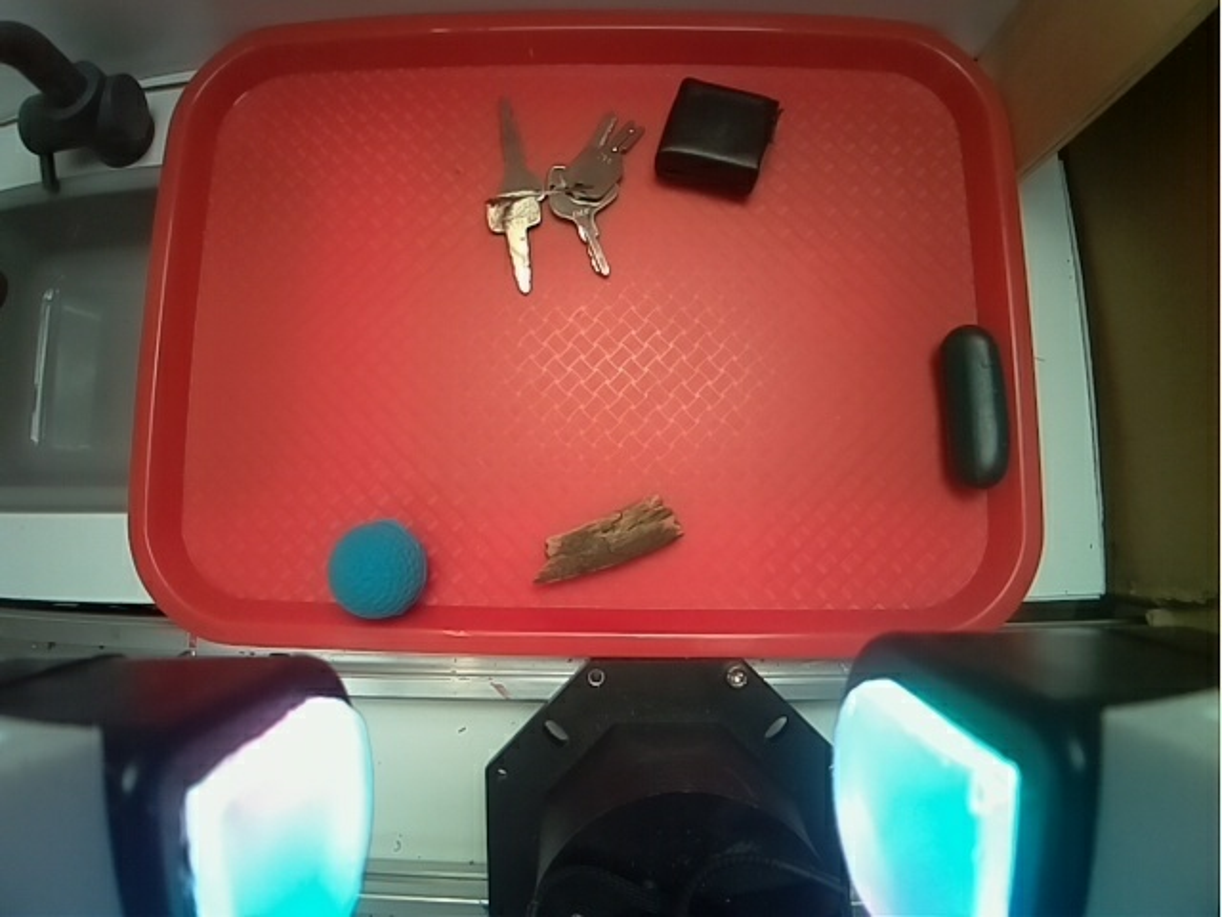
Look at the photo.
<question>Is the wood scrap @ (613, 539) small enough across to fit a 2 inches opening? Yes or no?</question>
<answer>yes</answer>
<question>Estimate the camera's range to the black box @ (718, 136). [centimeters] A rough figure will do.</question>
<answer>Close to 30 centimeters.</answer>
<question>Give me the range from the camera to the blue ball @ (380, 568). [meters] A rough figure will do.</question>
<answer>About 0.28 meters from the camera.</answer>
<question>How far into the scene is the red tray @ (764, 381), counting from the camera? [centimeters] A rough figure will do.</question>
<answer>The red tray @ (764, 381) sits about 31 centimeters away.</answer>
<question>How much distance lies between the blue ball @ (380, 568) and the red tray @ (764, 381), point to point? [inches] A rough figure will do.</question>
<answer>8 inches or so.</answer>
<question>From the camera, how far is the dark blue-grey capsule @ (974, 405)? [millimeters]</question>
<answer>Roughly 285 millimeters.</answer>
